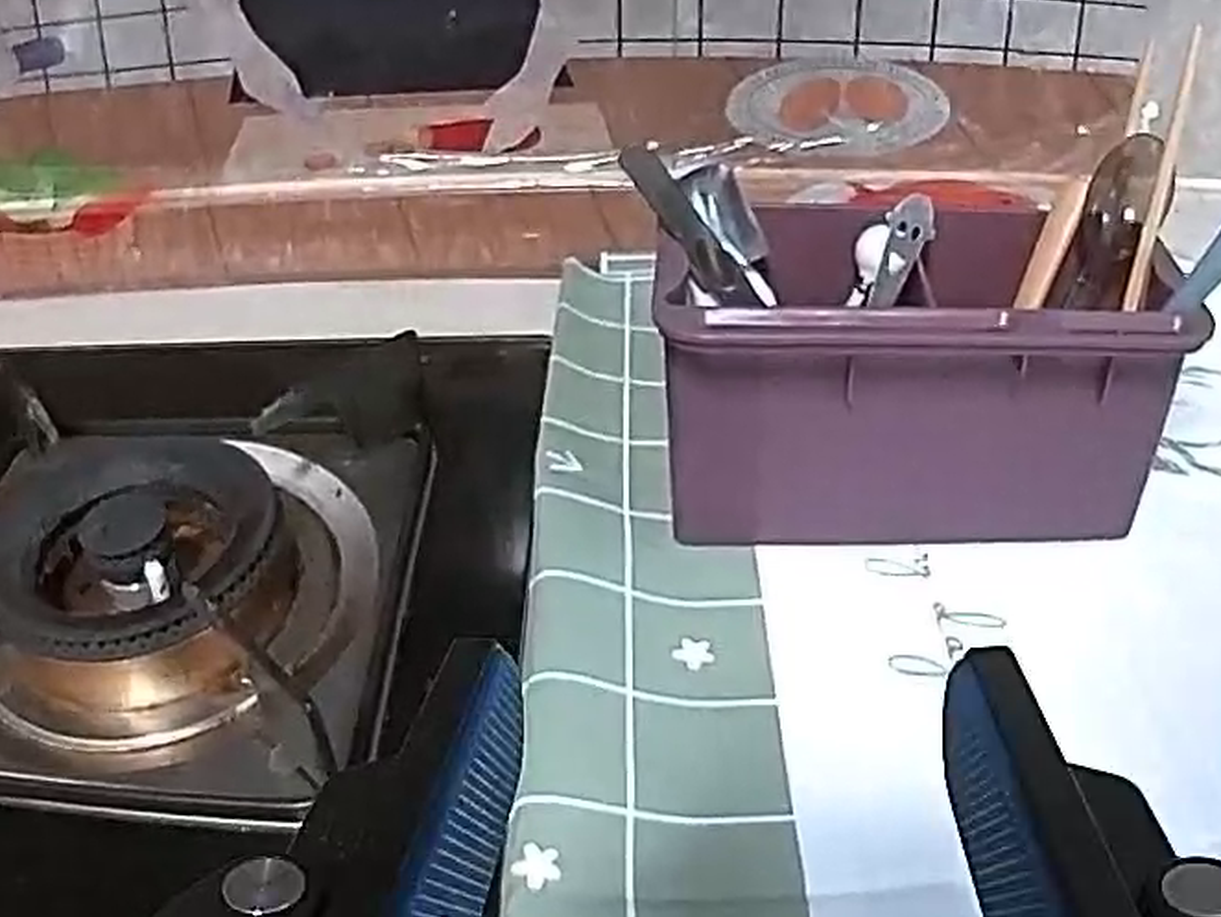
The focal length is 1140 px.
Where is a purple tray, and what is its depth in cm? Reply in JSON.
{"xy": [961, 423], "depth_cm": 39.7}
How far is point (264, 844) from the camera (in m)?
0.293
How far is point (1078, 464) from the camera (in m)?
0.411
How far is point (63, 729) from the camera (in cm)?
31.6
